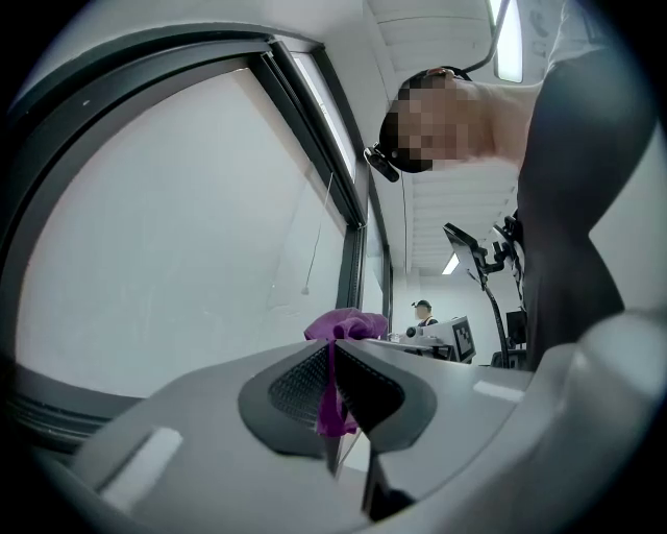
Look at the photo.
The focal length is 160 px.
camera proximity the surface at (310, 203) vs the surface at (190, 274): the surface at (190, 274)
camera proximity the surface at (422, 265) vs the surface at (217, 175): the surface at (217, 175)
camera proximity the surface at (231, 338) vs the surface at (434, 199): the surface at (231, 338)
the surface at (217, 175) distance from the surface at (231, 338): 32.4 cm
measured depth of the surface at (267, 126): 33.0 cm
